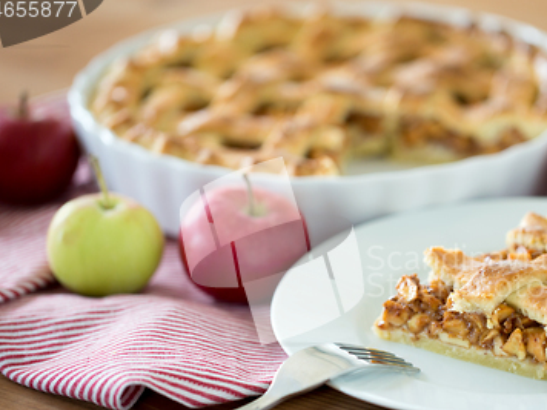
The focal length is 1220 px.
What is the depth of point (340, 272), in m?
0.551
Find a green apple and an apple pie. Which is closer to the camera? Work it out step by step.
Green apple: pixel (103, 244), depth ≈ 57.0 cm
Apple pie: pixel (334, 91), depth ≈ 72.4 cm
Depths: 57.0 < 72.4
Closer: green apple
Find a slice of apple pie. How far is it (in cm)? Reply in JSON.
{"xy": [533, 298], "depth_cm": 49.6}
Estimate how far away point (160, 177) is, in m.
0.626
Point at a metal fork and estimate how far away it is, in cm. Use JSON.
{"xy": [280, 390], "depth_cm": 47.0}
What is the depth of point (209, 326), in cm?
54.0
